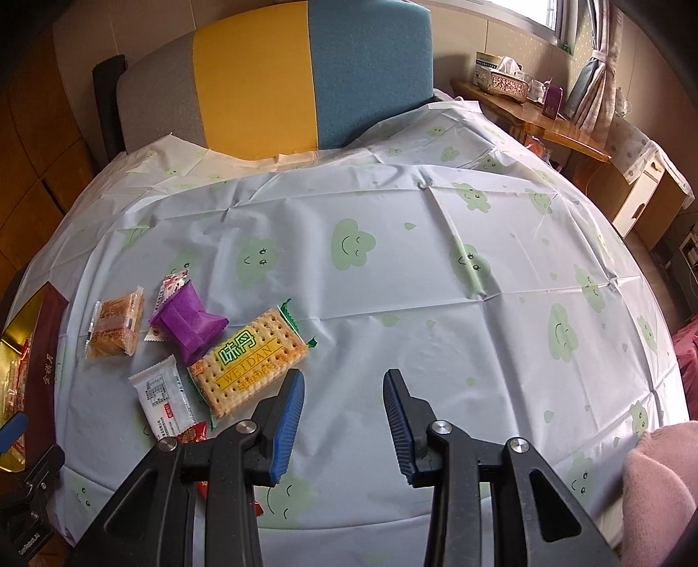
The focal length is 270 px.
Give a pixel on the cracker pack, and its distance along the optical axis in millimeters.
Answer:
(249, 362), 186 millimeters

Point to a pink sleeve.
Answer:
(655, 480)

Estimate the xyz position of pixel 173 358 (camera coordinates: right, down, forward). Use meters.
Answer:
(-0.148, 0.047, 0.198)

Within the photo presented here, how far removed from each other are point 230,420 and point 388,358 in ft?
0.43

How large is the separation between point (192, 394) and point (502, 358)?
0.26m

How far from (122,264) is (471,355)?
1.361ft

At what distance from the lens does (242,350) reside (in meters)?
0.19

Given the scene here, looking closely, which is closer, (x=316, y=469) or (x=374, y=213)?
(x=316, y=469)

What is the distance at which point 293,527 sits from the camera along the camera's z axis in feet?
0.44

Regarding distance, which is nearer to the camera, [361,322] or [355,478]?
[355,478]

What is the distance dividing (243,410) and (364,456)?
0.10m

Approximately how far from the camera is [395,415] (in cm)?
9.6

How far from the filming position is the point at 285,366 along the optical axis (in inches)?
7.39

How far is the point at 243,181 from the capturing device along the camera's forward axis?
339 mm

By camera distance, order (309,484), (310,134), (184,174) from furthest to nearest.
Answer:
(310,134) → (184,174) → (309,484)

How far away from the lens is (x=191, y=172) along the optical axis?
573 millimetres

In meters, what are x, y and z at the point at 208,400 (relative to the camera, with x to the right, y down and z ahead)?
(-0.099, 0.071, 0.171)

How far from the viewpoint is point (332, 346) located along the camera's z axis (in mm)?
211

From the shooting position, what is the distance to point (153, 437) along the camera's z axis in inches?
6.47
